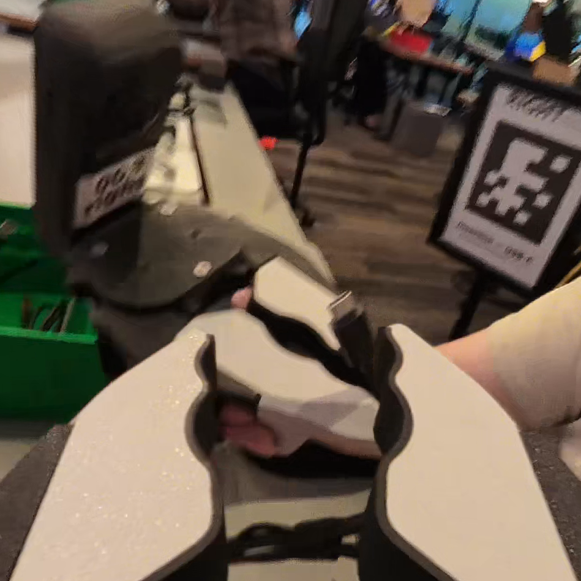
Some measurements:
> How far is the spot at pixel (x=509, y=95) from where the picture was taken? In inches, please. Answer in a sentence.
Looking through the camera, the spot at pixel (x=509, y=95) is about 31.6 inches away.
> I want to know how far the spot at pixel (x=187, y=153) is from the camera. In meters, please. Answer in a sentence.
The z-distance from the camera to the spot at pixel (x=187, y=153) is 1.183 meters.
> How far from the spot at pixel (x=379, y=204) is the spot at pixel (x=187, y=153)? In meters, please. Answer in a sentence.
The distance separating the spot at pixel (x=187, y=153) and the spot at pixel (x=379, y=204) is roughly 2.294 meters.
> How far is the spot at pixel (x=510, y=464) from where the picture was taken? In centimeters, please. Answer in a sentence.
From the viewpoint of this photo, the spot at pixel (x=510, y=464) is 8.0 centimeters away.
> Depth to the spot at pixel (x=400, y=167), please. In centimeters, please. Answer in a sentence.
The distance from the camera to the spot at pixel (x=400, y=167) is 416.6 centimeters.
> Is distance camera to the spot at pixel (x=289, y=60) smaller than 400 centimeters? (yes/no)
Yes
